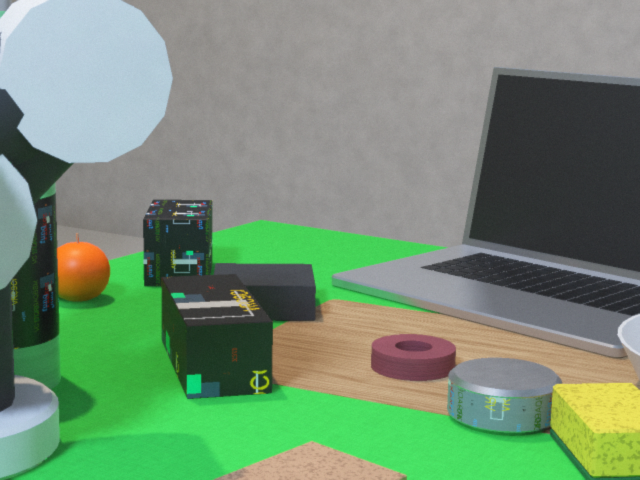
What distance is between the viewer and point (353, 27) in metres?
4.07

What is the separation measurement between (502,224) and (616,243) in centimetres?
15.2

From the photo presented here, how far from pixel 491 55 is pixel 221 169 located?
44.60 inches

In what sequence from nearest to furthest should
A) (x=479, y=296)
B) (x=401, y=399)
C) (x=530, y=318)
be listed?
(x=401, y=399)
(x=530, y=318)
(x=479, y=296)

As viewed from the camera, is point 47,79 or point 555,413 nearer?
point 47,79

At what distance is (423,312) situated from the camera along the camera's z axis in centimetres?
120.6

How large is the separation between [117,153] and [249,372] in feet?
0.83

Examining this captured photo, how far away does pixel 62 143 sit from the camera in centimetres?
75.9

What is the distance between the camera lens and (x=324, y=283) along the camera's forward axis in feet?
4.32

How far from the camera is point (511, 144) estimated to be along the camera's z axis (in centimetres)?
142.9

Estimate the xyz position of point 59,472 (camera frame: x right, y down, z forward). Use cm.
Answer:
(-17.3, 15.4, 80.3)

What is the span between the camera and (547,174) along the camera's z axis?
1.39 meters

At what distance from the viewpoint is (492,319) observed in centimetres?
115.5

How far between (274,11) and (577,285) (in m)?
3.09

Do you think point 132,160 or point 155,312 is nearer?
point 155,312

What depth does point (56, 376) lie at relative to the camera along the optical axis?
3.186 ft

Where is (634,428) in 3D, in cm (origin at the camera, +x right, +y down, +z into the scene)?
(20.5, 12.3, 79.0)

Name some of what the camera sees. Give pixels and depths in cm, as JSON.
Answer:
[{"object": "box", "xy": [177, 239], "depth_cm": 127.7}]
